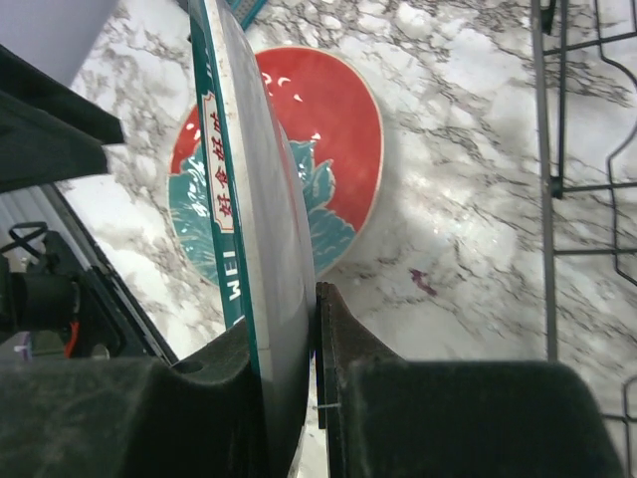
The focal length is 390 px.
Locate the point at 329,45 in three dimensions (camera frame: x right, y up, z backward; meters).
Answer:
(0.007, 0.175, -0.345)

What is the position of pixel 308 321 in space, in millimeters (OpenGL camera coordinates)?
(-4, -21, -103)

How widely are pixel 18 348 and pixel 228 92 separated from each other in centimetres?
57.0

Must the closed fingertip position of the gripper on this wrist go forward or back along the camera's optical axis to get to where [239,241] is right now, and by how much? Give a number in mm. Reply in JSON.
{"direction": "back", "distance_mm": 78}

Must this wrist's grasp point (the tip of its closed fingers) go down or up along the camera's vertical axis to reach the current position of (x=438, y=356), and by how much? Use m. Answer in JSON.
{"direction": "down", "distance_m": 0.060}

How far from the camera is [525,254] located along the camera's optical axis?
0.256 meters

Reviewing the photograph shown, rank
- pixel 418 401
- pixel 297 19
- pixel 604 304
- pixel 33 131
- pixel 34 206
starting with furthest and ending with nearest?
pixel 34 206
pixel 297 19
pixel 604 304
pixel 33 131
pixel 418 401

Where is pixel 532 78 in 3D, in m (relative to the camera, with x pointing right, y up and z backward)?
(0.147, 0.114, -0.268)

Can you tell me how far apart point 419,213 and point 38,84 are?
24.9cm

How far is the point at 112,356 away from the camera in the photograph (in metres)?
0.409

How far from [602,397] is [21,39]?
2.354 ft

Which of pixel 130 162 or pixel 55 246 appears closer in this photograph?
pixel 130 162

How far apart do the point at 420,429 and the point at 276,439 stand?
0.059m

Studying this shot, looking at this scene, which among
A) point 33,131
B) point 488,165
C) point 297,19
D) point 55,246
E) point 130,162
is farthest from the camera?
point 55,246

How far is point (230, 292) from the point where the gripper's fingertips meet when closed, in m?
0.110

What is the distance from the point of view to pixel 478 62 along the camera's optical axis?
28.6 cm

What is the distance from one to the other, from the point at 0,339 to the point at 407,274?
384 millimetres

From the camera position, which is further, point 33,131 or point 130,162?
point 130,162

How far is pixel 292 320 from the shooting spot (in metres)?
0.087

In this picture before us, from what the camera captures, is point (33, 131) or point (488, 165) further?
point (488, 165)

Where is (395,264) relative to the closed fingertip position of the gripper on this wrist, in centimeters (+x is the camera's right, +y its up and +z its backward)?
(6.1, 0.3, -14.5)

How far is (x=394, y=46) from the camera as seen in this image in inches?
12.49

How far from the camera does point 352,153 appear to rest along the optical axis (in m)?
0.302

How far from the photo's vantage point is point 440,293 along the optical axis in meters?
0.277

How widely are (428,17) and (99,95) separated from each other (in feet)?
1.345

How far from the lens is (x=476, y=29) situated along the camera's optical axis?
0.289 meters

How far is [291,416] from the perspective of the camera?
86mm
